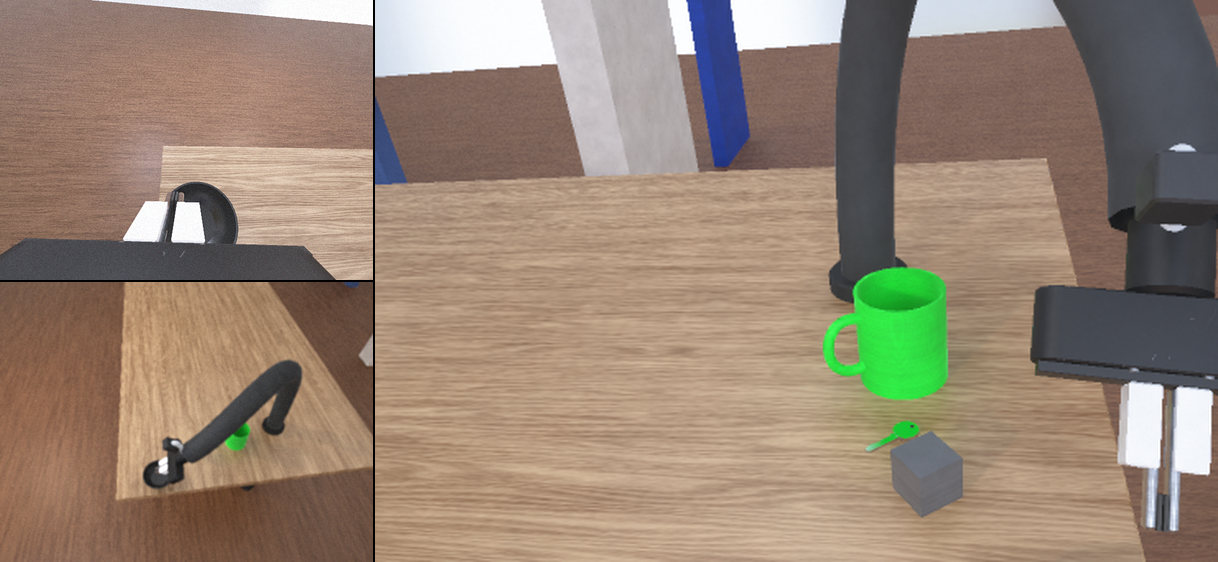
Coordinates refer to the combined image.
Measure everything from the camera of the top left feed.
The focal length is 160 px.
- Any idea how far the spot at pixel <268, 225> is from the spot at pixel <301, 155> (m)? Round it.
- 0.19 metres
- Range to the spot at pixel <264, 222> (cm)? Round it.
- 26 centimetres
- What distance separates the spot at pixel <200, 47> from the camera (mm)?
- 2177 millimetres
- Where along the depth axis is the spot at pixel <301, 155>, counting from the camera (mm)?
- 352 millimetres
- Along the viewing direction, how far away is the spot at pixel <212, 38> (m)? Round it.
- 2.43 metres
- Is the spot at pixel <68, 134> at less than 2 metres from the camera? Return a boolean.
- true
